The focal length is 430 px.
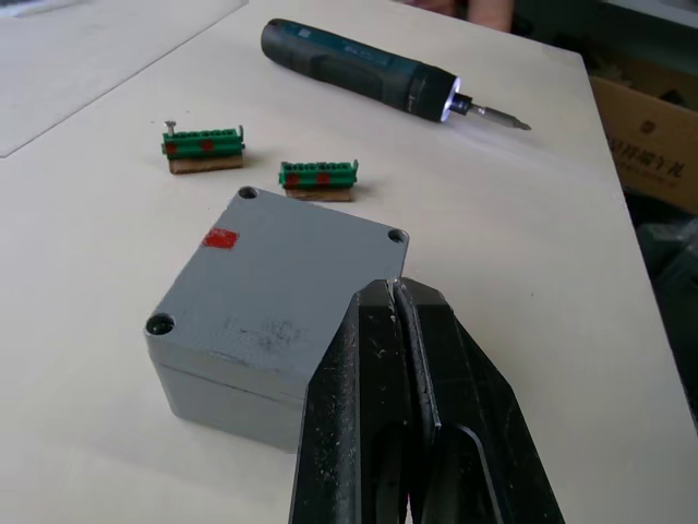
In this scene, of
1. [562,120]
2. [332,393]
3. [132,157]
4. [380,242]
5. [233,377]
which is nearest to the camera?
[332,393]

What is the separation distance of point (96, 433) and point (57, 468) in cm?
1.4

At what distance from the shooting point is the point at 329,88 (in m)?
0.353

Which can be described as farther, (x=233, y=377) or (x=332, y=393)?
(x=233, y=377)

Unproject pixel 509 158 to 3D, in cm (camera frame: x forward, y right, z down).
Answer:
(33.3, 12.4, -8.2)

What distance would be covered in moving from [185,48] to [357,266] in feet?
1.001

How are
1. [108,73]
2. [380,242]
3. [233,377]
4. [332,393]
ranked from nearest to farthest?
[332,393] < [233,377] < [380,242] < [108,73]

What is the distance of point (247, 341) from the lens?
126mm

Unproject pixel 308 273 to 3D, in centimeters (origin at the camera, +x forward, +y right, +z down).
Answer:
(14.8, -1.5, 0.3)

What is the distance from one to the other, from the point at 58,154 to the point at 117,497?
196mm

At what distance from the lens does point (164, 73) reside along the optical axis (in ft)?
1.055

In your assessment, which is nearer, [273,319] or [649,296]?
[273,319]

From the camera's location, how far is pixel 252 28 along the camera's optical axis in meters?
0.402

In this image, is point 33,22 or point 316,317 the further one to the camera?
point 33,22

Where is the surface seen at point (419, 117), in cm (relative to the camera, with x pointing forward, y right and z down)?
(34.6, 5.5, -11.9)

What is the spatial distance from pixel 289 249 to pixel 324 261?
0.045 ft

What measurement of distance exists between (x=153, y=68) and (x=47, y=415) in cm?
27.4

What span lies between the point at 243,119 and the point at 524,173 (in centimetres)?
21.1

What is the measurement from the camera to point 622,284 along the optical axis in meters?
0.259

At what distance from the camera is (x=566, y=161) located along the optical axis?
0.348m

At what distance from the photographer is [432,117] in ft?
1.110

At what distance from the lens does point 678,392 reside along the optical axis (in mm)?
211

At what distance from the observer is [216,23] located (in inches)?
15.60
